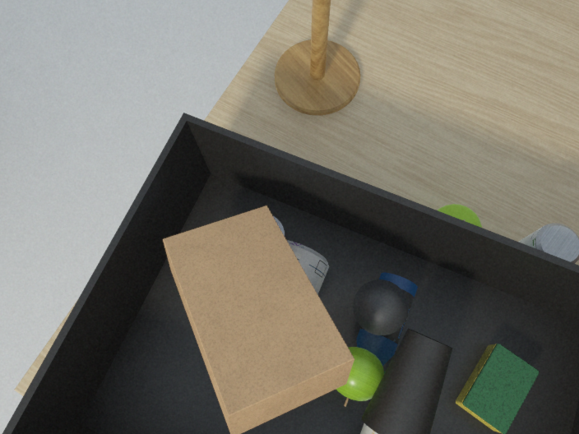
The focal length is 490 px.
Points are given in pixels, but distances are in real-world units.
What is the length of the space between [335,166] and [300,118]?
98mm

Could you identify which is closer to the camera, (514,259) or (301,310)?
(301,310)

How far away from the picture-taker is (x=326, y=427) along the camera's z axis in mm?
634

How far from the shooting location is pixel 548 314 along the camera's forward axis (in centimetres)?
67.0

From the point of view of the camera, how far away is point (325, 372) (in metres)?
0.454

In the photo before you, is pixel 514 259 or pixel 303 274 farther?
pixel 514 259

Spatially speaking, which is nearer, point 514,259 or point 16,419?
point 16,419

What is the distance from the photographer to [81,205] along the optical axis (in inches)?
64.86

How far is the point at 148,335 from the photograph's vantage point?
673mm

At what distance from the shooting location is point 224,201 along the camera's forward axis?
0.729 m

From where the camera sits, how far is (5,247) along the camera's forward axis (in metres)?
1.609

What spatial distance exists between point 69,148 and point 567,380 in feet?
5.350

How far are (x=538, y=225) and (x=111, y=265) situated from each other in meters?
0.588

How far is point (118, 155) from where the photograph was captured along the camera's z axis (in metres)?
1.701

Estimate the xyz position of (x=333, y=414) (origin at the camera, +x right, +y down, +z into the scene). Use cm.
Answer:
(5.7, 25.7, 63.8)

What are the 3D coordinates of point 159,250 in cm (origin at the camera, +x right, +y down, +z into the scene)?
(-17.8, 4.5, 66.5)

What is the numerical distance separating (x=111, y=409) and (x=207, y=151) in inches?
14.32
